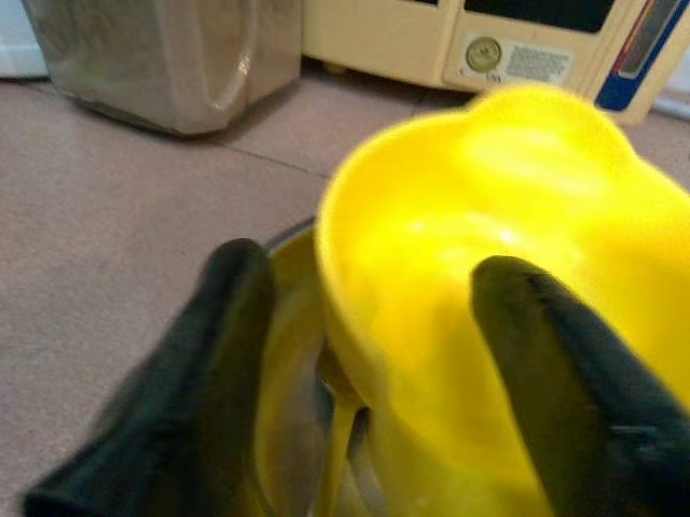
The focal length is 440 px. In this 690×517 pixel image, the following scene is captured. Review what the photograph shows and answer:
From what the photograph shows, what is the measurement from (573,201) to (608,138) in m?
0.022

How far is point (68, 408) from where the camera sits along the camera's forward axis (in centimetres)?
12.9

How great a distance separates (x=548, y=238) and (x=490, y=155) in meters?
0.034

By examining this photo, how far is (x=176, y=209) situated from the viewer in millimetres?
197

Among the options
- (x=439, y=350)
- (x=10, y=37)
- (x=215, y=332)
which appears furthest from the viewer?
(x=10, y=37)

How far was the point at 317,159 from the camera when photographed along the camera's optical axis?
234mm

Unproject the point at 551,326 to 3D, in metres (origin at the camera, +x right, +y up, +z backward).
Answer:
(0.035, -0.012, -0.073)

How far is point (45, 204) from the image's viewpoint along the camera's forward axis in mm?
191

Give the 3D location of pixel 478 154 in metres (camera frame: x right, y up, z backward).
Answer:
(0.043, 0.034, -0.140)

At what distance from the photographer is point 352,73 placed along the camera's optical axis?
0.310 m

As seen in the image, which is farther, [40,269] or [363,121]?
[363,121]

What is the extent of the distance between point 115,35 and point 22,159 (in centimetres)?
7.9

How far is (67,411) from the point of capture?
0.128 meters

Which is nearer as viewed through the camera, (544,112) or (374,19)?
(544,112)

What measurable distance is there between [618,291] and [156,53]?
203 millimetres

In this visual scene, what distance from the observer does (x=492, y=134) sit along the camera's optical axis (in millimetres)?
140

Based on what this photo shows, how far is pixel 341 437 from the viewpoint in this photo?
0.121 metres

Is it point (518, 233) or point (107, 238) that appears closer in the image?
point (518, 233)

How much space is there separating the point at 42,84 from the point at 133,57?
0.352 feet

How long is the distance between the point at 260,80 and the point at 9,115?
140 millimetres

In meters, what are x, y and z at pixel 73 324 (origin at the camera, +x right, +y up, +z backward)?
(-0.095, -0.023, -0.149)

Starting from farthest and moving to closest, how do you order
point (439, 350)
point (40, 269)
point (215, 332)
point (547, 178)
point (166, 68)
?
point (166, 68) → point (40, 269) → point (547, 178) → point (439, 350) → point (215, 332)

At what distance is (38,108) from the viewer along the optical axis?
0.801ft
